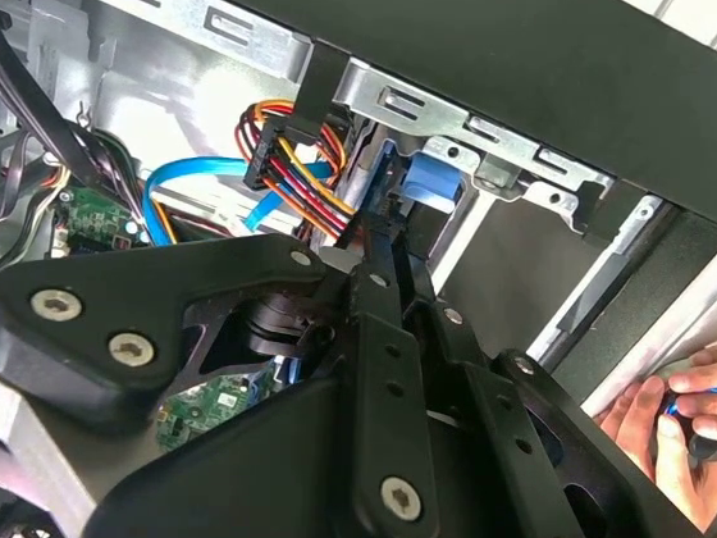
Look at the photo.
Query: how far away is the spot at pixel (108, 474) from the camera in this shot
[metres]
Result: 0.061 m
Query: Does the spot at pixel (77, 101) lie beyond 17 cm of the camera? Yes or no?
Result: Yes
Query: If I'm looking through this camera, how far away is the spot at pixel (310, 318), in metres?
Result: 0.111 m
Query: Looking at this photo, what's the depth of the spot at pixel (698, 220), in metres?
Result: 0.145 m
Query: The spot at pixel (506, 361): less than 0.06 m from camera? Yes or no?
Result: No
